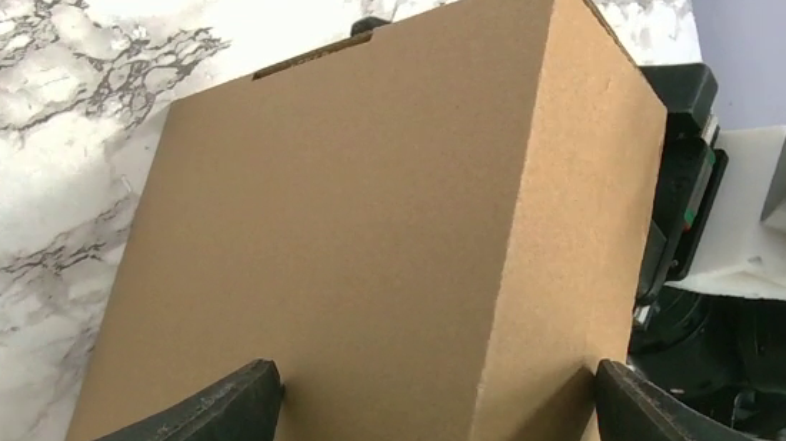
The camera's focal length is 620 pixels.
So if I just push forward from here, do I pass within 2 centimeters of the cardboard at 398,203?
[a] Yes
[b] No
b
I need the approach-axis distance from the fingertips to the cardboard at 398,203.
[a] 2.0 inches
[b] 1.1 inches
b
